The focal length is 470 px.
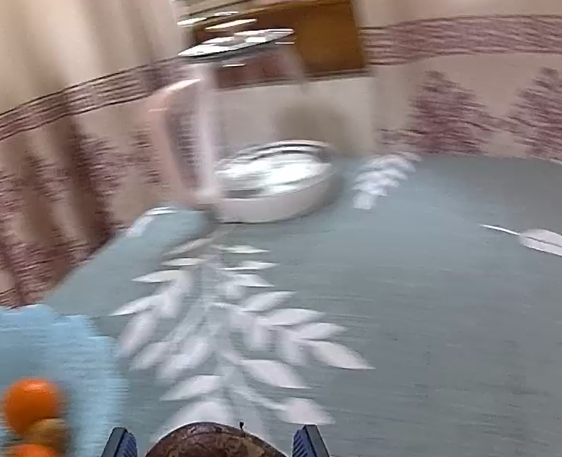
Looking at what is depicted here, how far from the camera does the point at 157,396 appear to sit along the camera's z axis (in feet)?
0.928

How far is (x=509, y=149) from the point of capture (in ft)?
1.930

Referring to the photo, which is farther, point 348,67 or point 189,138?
point 348,67

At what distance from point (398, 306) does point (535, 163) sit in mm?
320

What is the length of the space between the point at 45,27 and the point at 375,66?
20.39 inches

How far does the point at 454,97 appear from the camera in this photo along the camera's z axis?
1.918ft

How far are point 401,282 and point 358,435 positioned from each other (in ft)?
0.477

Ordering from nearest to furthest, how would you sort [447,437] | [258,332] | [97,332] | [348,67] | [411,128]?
[447,437] → [258,332] → [97,332] → [411,128] → [348,67]

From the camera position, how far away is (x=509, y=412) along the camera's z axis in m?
0.227

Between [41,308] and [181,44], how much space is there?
0.503 metres

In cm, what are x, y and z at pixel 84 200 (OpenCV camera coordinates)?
(-35.0, -5.9, 80.2)

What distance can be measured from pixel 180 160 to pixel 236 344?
21.6 cm

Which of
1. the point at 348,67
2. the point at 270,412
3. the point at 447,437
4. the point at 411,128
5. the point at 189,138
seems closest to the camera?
the point at 447,437

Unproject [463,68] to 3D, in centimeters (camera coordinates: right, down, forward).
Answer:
(24.1, -21.6, 56.7)

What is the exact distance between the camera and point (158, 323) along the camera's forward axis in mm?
353

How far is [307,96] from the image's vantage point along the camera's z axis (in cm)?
68.9

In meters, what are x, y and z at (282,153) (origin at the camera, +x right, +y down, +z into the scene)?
(0.003, -0.092, 0.572)

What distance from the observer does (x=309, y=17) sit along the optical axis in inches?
24.61

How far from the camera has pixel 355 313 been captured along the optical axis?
32.8cm

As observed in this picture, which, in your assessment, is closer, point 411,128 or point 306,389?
point 306,389

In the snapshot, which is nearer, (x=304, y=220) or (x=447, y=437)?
(x=447, y=437)

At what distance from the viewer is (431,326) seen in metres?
0.302

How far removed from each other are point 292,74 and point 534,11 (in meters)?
0.331
